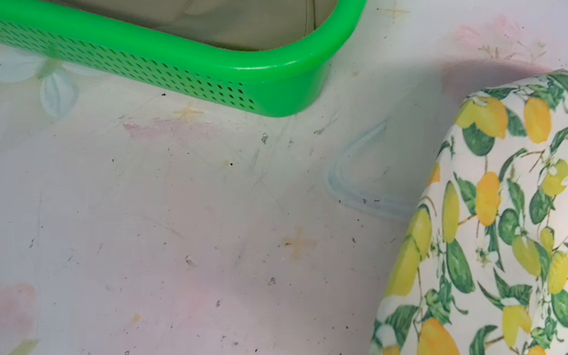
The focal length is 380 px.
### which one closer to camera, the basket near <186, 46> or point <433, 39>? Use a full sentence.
Of the basket near <186, 46> and point <433, 39>, the one in front from the camera's view is the basket near <186, 46>.

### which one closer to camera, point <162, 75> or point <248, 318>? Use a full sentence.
Of point <162, 75> and point <248, 318>, the one in front from the camera's view is point <248, 318>.

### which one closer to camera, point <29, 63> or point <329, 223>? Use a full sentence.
Of point <29, 63> and point <329, 223>, the one in front from the camera's view is point <329, 223>.

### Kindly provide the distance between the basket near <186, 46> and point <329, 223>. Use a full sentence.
The Euclidean distance from the basket near <186, 46> to point <329, 223> measures 13.4 centimeters.

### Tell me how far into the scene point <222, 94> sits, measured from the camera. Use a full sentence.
The distance between the lens and point <222, 94> is 29.2 centimeters.

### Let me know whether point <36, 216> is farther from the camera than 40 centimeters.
no

